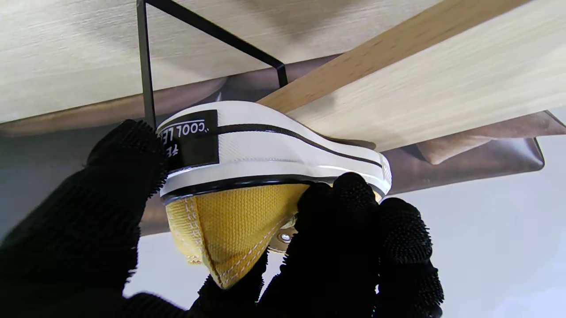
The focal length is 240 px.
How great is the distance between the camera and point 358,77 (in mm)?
91

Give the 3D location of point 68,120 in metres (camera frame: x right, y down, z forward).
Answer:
(-0.353, -0.082, 0.406)

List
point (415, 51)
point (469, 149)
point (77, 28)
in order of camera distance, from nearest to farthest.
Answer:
point (415, 51) < point (77, 28) < point (469, 149)

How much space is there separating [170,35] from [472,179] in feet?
1.314

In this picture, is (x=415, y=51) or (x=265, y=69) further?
(x=265, y=69)

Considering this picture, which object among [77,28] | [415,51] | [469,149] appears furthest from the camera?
[469,149]

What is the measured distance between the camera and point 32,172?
0.406 m

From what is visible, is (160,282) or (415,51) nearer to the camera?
(415,51)

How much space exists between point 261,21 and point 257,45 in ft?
0.117

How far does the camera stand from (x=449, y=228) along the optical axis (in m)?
0.299

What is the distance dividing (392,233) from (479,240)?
11.51 inches

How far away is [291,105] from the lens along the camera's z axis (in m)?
0.110

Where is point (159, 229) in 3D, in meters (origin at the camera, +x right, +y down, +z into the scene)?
(-0.178, 0.092, 0.367)

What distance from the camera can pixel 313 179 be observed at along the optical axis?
0.364 feet

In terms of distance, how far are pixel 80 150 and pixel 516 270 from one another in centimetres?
64.2

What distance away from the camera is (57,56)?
27.2 centimetres

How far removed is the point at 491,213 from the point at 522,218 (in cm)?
3.5

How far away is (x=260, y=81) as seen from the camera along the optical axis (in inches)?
13.68

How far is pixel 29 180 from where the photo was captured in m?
0.405

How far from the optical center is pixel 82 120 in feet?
1.331

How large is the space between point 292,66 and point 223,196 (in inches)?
11.16

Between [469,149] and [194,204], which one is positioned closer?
[194,204]

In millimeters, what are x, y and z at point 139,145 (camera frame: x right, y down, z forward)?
(-43, -7, 76)
